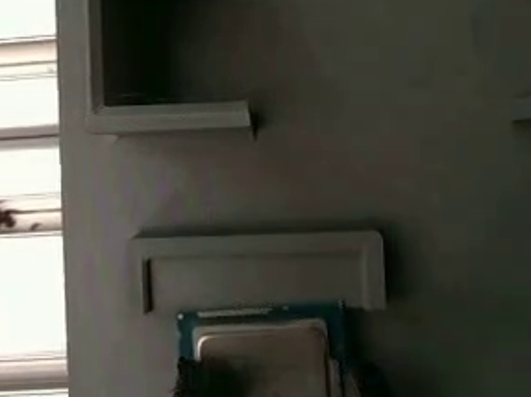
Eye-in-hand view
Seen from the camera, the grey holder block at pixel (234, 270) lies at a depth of 167 mm.
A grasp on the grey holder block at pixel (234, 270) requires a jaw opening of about 16 mm.
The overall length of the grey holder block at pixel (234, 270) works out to 55 mm.
